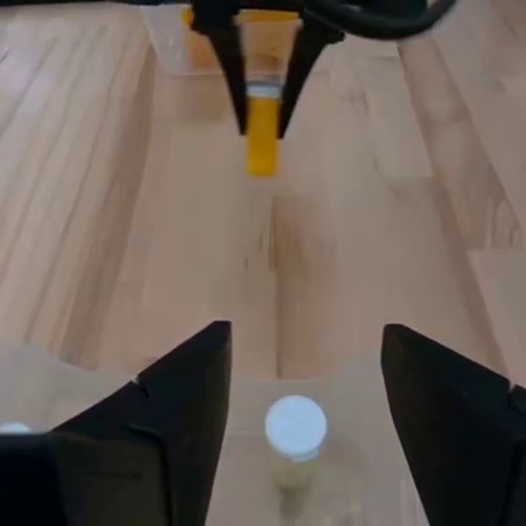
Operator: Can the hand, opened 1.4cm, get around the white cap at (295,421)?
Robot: nope
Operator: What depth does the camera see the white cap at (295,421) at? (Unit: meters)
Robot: 0.197m
